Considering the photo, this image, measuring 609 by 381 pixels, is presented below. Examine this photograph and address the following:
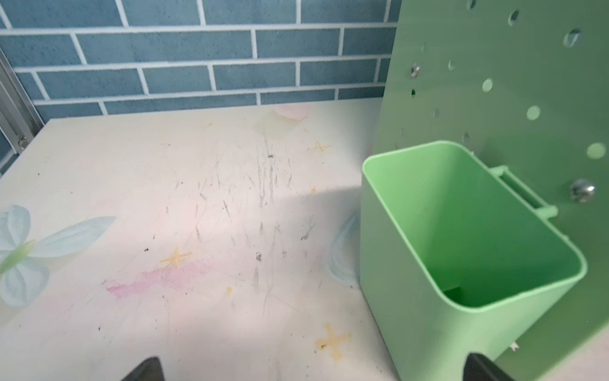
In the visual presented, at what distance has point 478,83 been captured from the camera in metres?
0.166

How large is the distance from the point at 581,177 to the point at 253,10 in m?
0.393

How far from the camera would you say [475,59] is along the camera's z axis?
165mm

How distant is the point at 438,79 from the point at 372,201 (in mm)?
99

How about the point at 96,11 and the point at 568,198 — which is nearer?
the point at 568,198

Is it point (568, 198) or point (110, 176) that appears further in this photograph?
point (110, 176)

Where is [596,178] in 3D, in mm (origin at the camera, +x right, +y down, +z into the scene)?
(115, -4, 117)

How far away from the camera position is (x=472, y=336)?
11.9 cm

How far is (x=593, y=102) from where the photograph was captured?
0.377 feet

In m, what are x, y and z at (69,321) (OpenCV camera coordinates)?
(-0.161, 0.084, 0.213)

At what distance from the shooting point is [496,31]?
0.151 metres

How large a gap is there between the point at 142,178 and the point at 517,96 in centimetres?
32.8

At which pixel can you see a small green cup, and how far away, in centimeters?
(430,280), 11.2 centimeters

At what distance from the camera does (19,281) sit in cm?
23.7

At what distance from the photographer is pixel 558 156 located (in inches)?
5.10

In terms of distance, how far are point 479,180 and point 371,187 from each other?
0.059 m

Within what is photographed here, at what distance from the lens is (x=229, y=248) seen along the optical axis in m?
0.258

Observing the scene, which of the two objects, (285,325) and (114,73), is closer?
(285,325)
